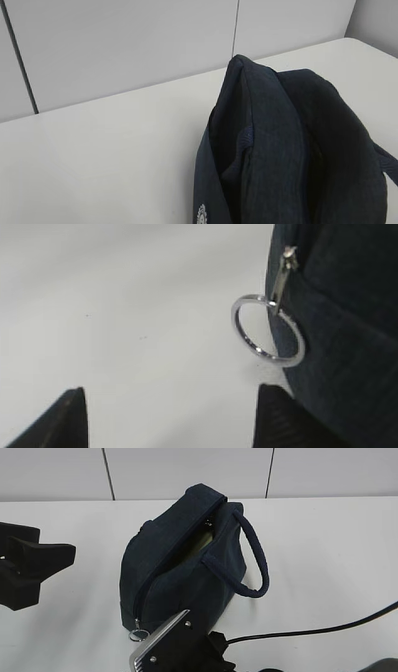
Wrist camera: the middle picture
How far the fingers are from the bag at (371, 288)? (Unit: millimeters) 61 millimeters
